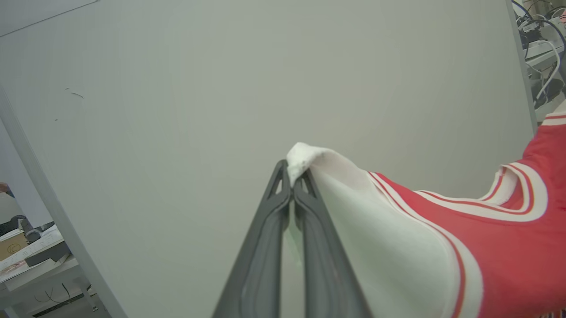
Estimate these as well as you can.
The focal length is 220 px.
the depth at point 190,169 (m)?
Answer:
0.382 metres
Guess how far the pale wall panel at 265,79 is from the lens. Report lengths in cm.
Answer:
38.7 centimetres
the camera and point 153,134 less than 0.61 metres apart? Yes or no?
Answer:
yes
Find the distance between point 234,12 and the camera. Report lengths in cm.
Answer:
37.3 centimetres
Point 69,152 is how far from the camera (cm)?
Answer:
35.0 centimetres
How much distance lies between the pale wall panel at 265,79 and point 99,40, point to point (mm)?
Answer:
277 millimetres
